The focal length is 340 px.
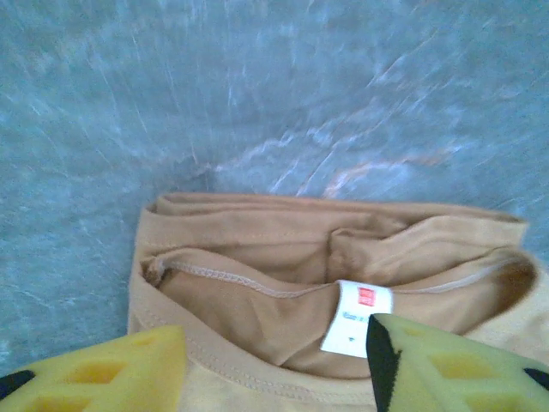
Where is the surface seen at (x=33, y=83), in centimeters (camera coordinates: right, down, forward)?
(-10.0, -5.2, 14.1)

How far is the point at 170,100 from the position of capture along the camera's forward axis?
154 millimetres

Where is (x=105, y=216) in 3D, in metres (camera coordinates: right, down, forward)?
(-0.074, 0.004, 0.151)

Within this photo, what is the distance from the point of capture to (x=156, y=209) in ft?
0.503

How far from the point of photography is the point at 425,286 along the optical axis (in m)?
0.170

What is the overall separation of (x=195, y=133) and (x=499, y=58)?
18.2cm

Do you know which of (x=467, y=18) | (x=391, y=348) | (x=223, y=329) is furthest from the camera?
(x=467, y=18)

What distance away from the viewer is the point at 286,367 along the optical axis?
0.149m

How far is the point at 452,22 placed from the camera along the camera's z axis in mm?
187

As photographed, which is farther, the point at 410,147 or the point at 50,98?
the point at 410,147

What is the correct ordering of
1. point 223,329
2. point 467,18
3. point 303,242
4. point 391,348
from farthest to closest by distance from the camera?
point 467,18 → point 303,242 → point 223,329 → point 391,348

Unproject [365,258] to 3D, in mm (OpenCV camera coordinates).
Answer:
(46, 25, 161)

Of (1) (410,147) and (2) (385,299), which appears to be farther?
(1) (410,147)

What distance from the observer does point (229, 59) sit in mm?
159

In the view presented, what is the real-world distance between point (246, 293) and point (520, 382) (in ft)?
0.338

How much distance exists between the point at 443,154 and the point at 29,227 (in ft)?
0.695

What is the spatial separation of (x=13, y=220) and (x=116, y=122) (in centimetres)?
6.0

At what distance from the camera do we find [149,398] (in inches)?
2.63

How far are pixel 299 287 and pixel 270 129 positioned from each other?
0.077 meters

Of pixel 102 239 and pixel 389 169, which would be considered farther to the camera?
pixel 389 169

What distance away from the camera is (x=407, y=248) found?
0.172m

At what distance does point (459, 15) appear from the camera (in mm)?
188

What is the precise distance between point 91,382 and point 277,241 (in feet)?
0.346
